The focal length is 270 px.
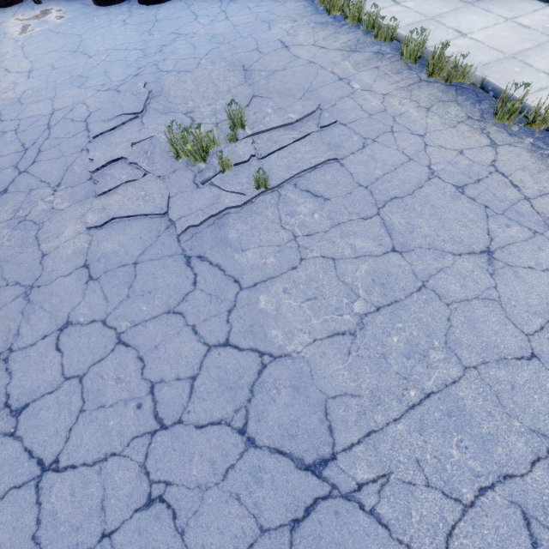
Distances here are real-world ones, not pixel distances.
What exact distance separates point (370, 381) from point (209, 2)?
9.93 metres

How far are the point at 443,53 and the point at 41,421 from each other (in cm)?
678

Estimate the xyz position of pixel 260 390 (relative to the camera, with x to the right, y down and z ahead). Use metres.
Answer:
(-0.12, 1.01, 2.38)

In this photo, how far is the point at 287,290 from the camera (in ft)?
9.31

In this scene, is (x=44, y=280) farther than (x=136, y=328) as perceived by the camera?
Yes

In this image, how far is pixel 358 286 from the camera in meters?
2.78

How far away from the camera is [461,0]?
582 centimetres

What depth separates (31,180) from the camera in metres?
4.21

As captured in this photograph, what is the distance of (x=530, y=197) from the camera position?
311cm

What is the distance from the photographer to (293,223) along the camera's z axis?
10.7 ft

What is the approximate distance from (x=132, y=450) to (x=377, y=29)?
24.4 feet

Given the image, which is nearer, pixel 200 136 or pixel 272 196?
pixel 272 196

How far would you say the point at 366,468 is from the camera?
6.68 ft

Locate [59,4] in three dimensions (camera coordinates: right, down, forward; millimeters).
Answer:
(-6727, -8446, 8594)

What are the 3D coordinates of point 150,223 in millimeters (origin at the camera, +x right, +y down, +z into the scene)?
(-1585, -653, 3510)

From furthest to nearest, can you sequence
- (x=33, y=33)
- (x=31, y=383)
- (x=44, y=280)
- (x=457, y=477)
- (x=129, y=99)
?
1. (x=33, y=33)
2. (x=129, y=99)
3. (x=44, y=280)
4. (x=31, y=383)
5. (x=457, y=477)

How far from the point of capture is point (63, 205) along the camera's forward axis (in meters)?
3.85

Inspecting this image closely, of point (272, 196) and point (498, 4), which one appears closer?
point (272, 196)

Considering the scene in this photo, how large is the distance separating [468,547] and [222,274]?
2.84 meters

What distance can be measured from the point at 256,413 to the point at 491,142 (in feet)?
14.3

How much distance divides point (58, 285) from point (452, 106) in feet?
19.1

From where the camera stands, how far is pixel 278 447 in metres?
2.16

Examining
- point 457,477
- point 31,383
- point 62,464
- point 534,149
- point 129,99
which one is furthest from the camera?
point 129,99
